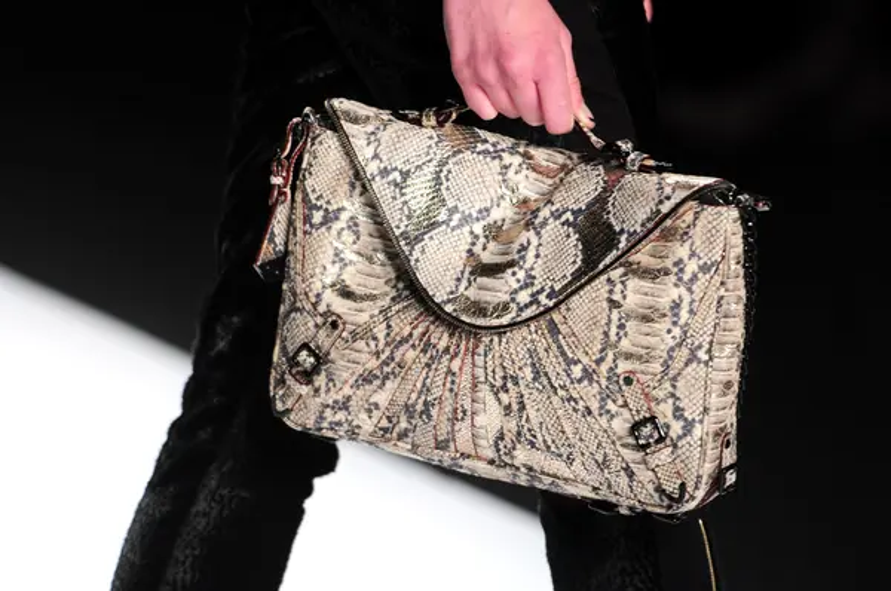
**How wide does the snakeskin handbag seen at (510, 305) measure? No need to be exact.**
0.4 m.

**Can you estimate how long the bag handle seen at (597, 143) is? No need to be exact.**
0.2 m.

